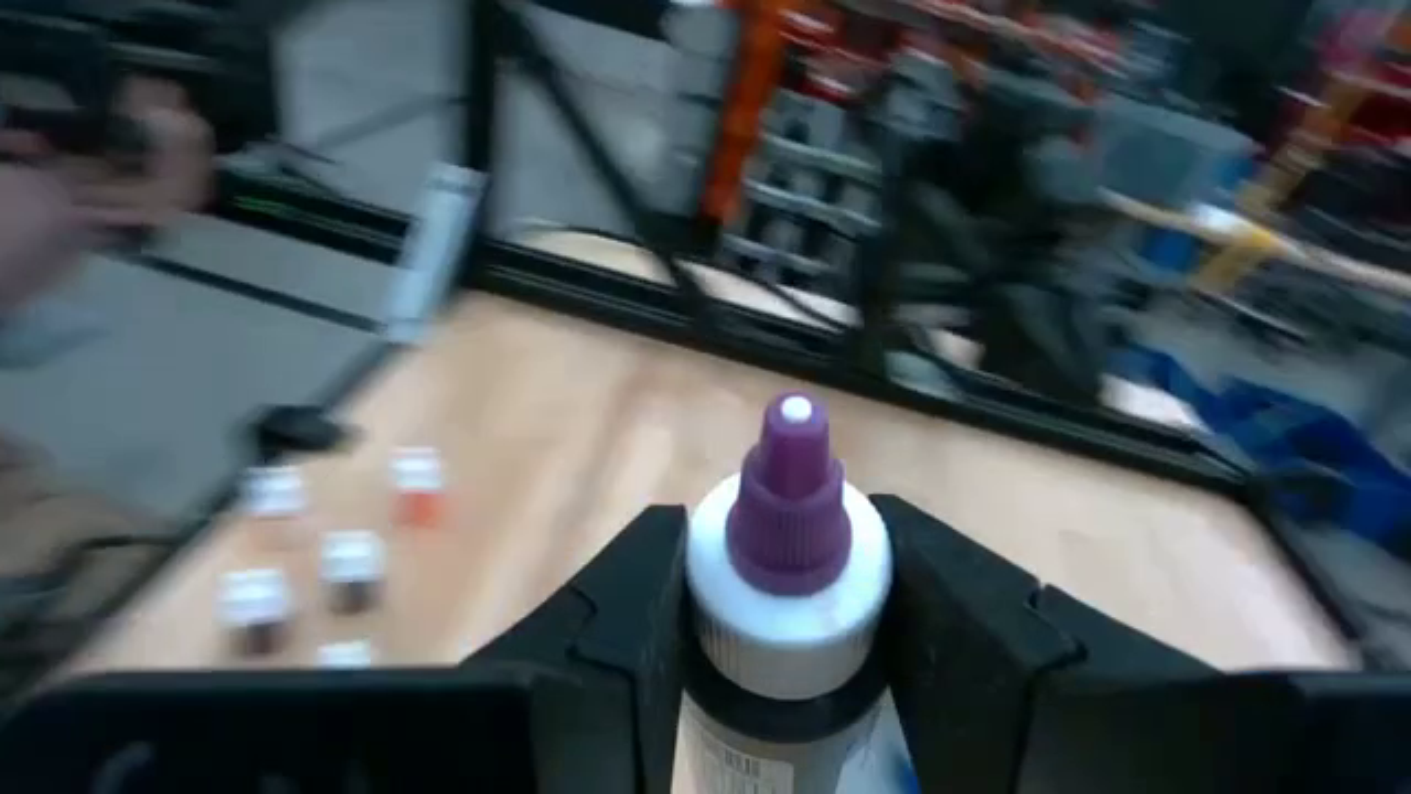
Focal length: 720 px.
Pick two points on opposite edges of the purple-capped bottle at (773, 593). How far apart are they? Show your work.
True size ≈ 2.4 cm
Edge pixels: (691, 593), (887, 593)
Apparent size = 887 − 691 = 196 px
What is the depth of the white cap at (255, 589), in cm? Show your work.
True size ≈ 2.5 cm
Edge pixels: (255, 570), (255, 625)
Apparent size = 625 − 570 = 55 px
Distance = focal length × true size / apparent size = 720 × 2.5 / 55 = 32.7 cm
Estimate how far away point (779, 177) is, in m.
2.209
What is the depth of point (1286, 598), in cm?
53.4
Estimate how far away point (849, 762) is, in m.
0.106
